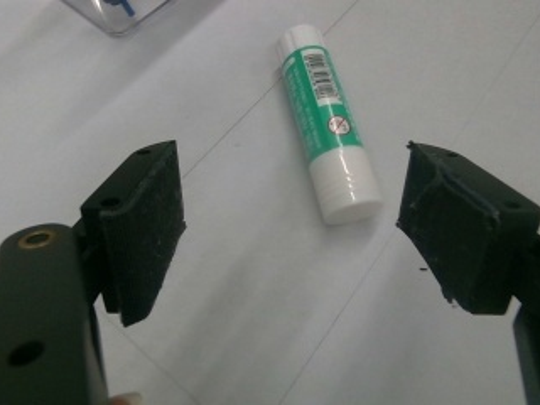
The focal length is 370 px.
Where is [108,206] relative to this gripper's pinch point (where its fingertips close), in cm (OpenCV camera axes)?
(-3.9, 0.5, -3.0)

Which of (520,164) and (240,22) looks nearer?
(520,164)

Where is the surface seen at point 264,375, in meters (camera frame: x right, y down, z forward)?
(-0.002, 0.067, 0.141)

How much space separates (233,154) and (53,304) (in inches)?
4.94

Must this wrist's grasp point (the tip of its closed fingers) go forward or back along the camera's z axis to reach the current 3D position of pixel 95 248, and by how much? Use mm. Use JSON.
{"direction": "back", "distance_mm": 29}

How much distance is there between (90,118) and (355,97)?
13.6cm

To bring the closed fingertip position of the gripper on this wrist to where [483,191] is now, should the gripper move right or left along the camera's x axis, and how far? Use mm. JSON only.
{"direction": "right", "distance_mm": 43}

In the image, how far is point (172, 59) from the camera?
7.78 inches

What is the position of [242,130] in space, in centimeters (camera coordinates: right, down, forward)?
(-1.4, -3.6, 18.3)

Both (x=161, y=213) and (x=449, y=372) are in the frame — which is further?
(x=449, y=372)

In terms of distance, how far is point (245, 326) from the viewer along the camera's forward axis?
0.15 m

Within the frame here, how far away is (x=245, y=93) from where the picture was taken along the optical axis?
0.19 meters

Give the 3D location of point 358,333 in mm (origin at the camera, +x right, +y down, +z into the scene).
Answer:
(36, 53, 147)

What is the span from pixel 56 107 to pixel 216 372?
0.15 meters

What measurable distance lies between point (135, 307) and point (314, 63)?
5.22 inches

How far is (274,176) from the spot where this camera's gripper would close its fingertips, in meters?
0.07

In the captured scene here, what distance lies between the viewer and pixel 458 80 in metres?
0.20

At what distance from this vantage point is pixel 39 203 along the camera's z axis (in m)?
0.16

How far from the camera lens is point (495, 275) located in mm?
79

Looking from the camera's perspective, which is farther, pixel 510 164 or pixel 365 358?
pixel 510 164

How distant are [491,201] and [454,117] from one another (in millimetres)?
130

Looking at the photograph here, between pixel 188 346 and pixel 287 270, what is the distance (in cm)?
5.0

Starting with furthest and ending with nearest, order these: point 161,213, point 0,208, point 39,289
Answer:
point 0,208
point 161,213
point 39,289

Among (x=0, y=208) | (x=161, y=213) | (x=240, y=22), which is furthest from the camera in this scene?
(x=240, y=22)

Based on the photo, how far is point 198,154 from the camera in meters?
0.18

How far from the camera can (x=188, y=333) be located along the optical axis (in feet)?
0.48

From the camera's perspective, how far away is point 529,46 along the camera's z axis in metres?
0.21
